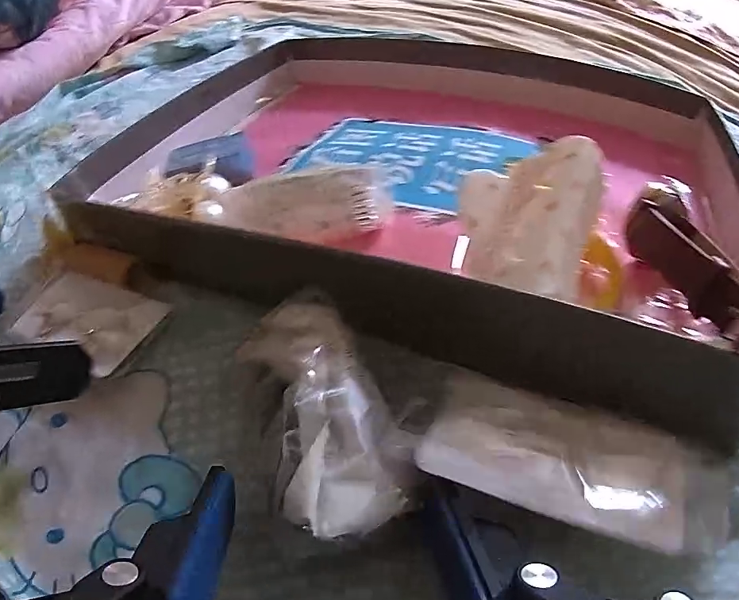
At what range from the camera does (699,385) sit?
107 mm

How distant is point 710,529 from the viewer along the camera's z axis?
0.10 meters

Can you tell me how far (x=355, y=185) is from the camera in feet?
0.61

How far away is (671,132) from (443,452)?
0.890 feet

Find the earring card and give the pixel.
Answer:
[95,313]

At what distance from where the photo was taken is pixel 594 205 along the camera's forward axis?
0.483ft

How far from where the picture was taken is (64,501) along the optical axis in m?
0.12

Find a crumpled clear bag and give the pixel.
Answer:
(340, 456)

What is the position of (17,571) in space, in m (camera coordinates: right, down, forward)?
(-0.106, 0.080, 0.101)

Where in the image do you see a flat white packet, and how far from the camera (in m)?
(570, 473), 0.102 m

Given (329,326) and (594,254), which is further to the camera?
(594,254)

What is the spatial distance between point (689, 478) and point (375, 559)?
0.308 feet

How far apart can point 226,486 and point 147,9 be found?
0.87 meters

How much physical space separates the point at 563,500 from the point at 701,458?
0.200 feet

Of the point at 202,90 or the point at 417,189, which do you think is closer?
the point at 417,189

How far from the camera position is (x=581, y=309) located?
111 millimetres

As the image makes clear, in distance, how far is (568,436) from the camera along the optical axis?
0.359 ft

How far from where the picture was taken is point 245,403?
5.68 inches

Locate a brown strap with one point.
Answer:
[698, 267]

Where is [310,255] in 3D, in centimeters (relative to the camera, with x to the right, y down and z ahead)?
(-1.7, -1.3, 13.9)

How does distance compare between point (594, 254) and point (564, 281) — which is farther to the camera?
point (594, 254)
